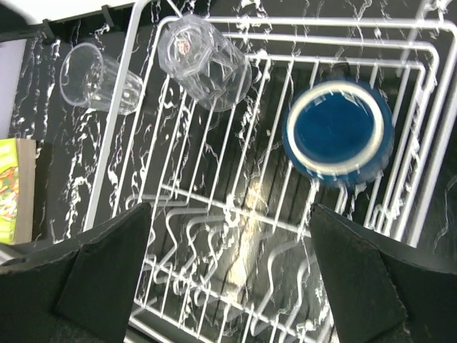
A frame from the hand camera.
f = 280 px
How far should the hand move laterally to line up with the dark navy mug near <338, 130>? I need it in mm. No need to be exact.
right 85 mm
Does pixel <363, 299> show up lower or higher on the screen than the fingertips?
lower
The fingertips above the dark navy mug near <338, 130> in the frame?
no
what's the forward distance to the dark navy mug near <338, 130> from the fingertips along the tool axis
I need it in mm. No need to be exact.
83 mm
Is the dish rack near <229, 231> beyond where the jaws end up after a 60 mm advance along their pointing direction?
yes
